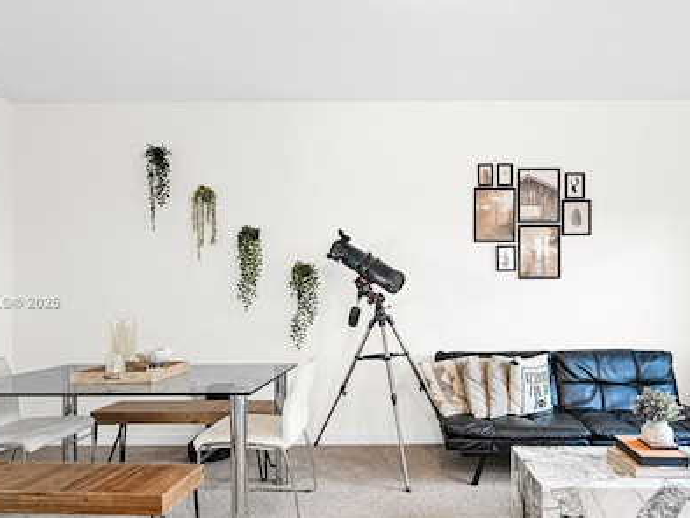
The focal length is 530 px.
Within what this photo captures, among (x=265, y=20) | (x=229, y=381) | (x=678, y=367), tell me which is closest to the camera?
(x=229, y=381)

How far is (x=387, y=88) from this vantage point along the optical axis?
163 inches

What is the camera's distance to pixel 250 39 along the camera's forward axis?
11.4ft

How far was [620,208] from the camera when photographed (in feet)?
13.7

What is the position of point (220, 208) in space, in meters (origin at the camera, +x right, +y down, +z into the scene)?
(-0.99, -0.40, 4.47)

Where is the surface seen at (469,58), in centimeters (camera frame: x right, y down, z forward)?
(85, -133, 360)

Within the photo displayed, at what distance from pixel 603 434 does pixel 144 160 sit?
13.1 feet

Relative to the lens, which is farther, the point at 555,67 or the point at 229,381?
the point at 555,67

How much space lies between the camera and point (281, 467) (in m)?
3.35

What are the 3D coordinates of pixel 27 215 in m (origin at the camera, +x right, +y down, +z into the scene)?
(-2.56, -0.33, 4.63)

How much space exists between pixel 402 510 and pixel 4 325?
354 centimetres

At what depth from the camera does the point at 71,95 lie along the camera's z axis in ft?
14.7

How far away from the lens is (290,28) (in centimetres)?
332

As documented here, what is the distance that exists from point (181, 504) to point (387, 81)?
314cm

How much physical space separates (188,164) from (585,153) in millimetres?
3235

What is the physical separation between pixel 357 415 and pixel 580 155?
2.79 meters

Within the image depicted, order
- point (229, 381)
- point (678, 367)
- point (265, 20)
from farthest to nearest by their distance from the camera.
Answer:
point (678, 367), point (265, 20), point (229, 381)

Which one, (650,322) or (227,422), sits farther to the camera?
(650,322)

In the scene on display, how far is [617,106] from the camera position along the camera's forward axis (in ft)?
13.8

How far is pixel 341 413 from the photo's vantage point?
4.23m

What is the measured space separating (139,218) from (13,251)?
3.51 ft

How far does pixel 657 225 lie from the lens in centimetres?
412
